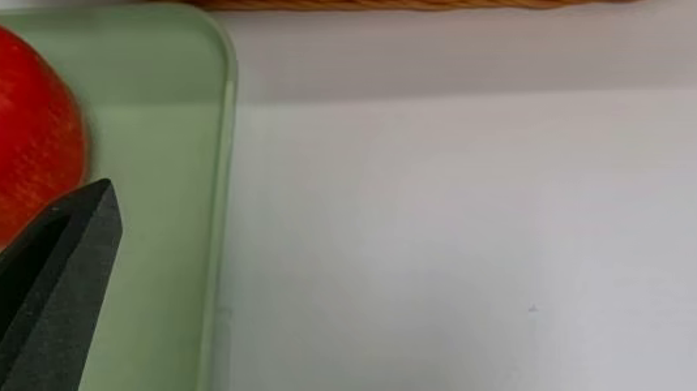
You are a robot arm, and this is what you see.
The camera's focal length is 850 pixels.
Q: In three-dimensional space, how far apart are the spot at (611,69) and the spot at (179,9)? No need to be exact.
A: 17 cm
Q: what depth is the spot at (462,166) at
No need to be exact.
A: 32 cm
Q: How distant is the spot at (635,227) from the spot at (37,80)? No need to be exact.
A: 21 cm
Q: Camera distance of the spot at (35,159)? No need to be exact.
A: 29 cm
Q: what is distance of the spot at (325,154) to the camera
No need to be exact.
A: 33 cm
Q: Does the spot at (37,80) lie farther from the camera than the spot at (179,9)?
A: No
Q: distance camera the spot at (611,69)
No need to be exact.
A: 33 cm
